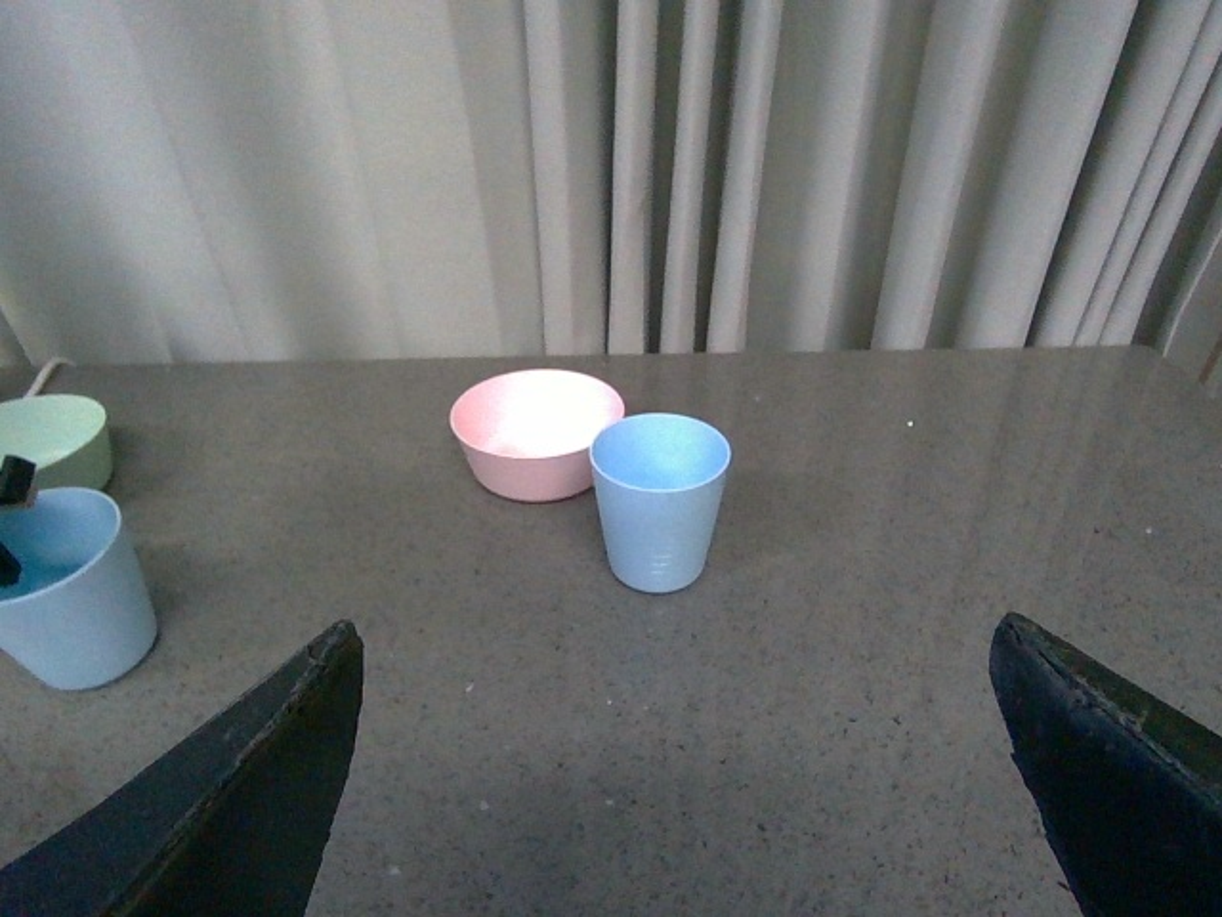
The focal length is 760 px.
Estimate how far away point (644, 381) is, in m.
0.664
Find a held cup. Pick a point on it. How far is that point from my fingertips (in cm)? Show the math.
Where the fingertips would meet: pixel (671, 638), depth ≈ 10.0 cm
Held cup: pixel (75, 591), depth ≈ 36.5 cm
Ahead = object depth - fingertip depth = 36.5 - 10.0 = 26.5 cm
Right of the fingertips ≈ -26.8 cm
Down from the fingertips ≈ 3.7 cm
Total distance = sqrt(ahead^2 + right^2 + down^2) = sqrt(26.5^2 + (-26.8)^2 + 3.7^2) = 37.9 cm
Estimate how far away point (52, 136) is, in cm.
60.2
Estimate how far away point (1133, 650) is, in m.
0.399
